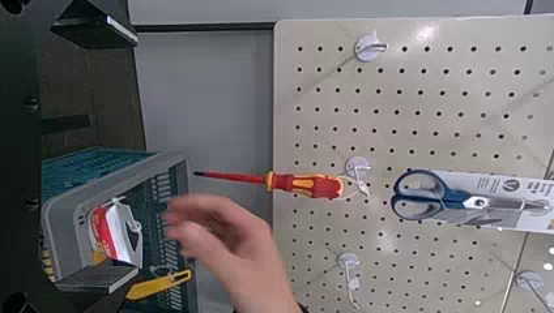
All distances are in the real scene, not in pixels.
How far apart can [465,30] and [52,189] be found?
51.1 cm

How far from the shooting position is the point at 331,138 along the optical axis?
1.445 ft

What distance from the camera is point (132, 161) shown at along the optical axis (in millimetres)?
362

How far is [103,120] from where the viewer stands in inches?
18.84

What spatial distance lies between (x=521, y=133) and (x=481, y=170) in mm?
69

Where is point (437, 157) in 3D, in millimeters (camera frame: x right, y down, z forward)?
(235, -4, 420)

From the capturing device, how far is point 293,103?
43.7cm

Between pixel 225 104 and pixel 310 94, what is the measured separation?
0.501ft

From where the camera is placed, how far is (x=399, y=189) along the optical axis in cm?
35.2

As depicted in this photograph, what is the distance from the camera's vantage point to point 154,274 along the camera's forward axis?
0.46 metres

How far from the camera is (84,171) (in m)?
0.32

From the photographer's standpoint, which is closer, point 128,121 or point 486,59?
point 486,59

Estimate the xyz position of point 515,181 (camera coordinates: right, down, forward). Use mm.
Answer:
(275, 26, 327)

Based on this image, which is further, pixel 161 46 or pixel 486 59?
pixel 161 46

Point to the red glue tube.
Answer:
(115, 235)

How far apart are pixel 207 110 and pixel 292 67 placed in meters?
0.17

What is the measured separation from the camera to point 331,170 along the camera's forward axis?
0.46m
